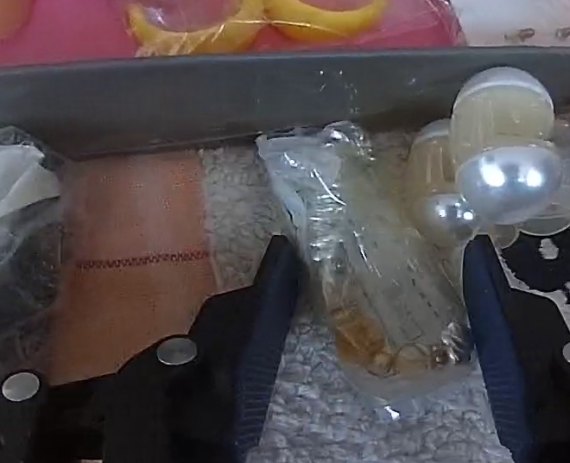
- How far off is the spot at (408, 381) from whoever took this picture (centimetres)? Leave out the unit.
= 10.3
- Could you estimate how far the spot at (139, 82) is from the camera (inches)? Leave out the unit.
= 3.8
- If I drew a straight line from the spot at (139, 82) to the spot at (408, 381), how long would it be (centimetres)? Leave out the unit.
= 7.8
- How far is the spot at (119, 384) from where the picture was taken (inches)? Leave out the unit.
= 3.0
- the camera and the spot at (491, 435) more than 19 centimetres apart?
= no
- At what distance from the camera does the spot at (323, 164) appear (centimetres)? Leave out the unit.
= 11.9
